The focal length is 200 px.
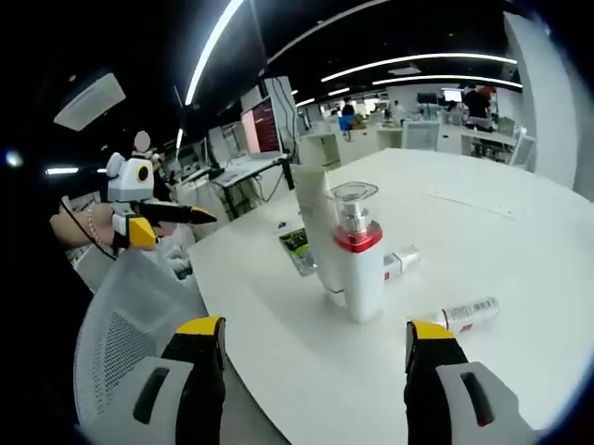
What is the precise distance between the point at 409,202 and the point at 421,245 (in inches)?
7.04

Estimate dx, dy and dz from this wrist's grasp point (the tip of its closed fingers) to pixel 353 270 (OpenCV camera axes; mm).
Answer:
(30, -19, 48)

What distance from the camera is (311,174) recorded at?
6.71 inches

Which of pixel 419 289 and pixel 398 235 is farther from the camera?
pixel 398 235

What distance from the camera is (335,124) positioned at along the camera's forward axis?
300.6 cm

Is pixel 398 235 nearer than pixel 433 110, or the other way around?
pixel 398 235

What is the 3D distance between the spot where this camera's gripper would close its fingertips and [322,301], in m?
0.152

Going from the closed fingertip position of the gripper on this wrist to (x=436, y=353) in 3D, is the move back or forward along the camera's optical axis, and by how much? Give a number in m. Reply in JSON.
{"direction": "back", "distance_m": 0.066}

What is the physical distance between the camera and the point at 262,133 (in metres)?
0.735

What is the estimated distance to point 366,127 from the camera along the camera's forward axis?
2.671m

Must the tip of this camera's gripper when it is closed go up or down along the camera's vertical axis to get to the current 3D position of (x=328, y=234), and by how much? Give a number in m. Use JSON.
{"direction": "up", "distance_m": 0.053}

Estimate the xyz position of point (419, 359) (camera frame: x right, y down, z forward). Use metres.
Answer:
(0.050, 0.058, 0.064)

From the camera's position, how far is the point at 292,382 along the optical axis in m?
0.174

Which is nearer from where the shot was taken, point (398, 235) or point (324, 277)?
point (324, 277)

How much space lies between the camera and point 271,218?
22.18 inches

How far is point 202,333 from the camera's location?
3.21 inches

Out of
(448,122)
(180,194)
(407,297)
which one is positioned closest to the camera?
(407,297)

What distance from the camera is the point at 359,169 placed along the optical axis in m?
0.794

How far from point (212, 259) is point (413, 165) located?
81.0 centimetres

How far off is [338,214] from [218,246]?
429mm

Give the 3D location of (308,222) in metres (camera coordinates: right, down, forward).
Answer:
(0.000, -0.009, 0.211)

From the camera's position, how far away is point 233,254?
1.452ft

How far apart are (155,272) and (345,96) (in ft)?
21.529

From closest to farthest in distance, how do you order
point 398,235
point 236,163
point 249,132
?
point 398,235
point 249,132
point 236,163

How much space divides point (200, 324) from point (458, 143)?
254.8 centimetres

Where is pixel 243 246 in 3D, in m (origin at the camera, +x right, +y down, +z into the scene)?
(-0.160, 0.036, 0.465)

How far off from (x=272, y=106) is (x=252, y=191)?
148.3cm
